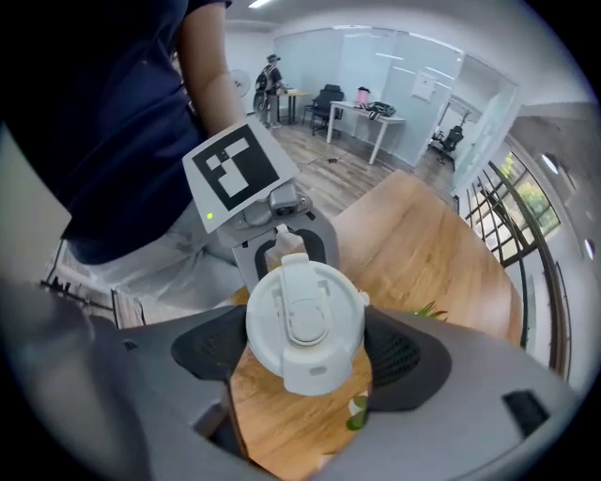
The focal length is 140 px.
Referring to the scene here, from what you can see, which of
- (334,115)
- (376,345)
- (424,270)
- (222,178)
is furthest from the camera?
(334,115)

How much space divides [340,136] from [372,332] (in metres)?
3.382

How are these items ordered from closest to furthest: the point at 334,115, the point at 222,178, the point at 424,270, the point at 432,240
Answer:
the point at 222,178 < the point at 424,270 < the point at 432,240 < the point at 334,115

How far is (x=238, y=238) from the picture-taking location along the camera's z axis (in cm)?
13.8

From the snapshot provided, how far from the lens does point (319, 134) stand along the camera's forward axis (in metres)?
2.565

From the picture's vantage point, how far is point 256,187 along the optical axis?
10.7cm

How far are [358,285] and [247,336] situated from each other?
26.0cm

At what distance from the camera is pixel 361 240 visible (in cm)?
33.9

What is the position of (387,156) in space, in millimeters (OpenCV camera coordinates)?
(1581, -1543, 2228)

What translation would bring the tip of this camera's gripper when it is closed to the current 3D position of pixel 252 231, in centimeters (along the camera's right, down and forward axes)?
(-4.5, -6.0, 3.4)

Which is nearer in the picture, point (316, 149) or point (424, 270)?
point (424, 270)

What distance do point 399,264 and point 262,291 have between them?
13.60 inches

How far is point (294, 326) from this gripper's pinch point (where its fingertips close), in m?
0.039

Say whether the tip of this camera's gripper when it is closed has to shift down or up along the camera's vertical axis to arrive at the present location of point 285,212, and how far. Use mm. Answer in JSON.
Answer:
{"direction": "up", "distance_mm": 77}

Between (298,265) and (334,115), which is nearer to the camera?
(298,265)

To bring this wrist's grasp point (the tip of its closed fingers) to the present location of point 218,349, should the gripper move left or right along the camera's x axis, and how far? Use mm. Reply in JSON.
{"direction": "left", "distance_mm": 34}

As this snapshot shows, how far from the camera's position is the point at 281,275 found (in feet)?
0.262

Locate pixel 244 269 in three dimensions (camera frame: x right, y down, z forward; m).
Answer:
(-0.064, 0.034, 0.146)

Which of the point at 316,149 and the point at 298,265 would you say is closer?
the point at 298,265

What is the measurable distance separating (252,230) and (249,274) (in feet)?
0.161

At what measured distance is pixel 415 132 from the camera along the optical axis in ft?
5.659

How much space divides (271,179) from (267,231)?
0.056 meters

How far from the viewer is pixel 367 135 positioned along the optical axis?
2344 mm

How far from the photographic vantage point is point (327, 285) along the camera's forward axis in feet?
0.272

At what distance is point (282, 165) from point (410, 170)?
118.12 inches

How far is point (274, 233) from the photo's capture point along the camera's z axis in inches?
5.89

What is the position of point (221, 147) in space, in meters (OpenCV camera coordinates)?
(-0.063, -0.071, 0.090)
